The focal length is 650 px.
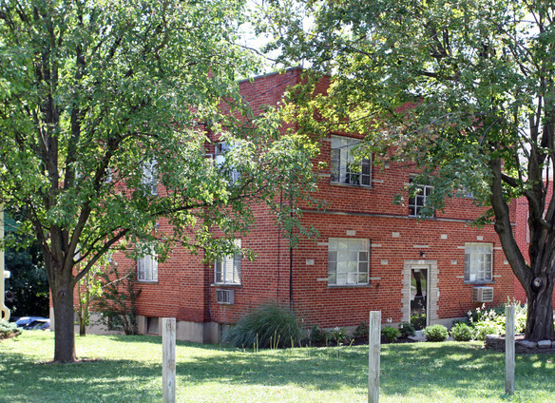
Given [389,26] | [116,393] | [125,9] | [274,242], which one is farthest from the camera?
[274,242]

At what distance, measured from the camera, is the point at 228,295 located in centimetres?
1947

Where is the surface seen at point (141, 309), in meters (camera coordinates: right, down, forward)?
(-4.79, 3.79, 22.80)

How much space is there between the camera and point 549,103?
41.2 feet

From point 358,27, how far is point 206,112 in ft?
12.4

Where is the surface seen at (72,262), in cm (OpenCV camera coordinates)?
(-413, 124, 1310)

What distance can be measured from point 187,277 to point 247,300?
8.83ft

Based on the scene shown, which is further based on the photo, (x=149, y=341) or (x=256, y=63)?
(x=149, y=341)

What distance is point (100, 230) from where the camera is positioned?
44.1 feet

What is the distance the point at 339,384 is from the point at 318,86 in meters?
11.1

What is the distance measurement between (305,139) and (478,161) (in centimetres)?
559

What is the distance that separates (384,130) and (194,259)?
968 cm

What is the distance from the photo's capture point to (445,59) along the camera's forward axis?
13.6 meters

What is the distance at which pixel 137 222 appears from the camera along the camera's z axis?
1114cm

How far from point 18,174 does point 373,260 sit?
1257cm

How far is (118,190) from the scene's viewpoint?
13.5 metres

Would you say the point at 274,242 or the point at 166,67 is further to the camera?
the point at 274,242

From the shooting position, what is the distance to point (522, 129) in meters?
14.4

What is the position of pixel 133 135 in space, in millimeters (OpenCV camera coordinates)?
(-2631, -1207, 11871)

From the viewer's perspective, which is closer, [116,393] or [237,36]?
[116,393]

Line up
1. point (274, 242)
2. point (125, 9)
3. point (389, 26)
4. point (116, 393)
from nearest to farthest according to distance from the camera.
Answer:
point (116, 393) < point (125, 9) < point (389, 26) < point (274, 242)

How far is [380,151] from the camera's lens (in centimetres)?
1481

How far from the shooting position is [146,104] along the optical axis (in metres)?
11.2
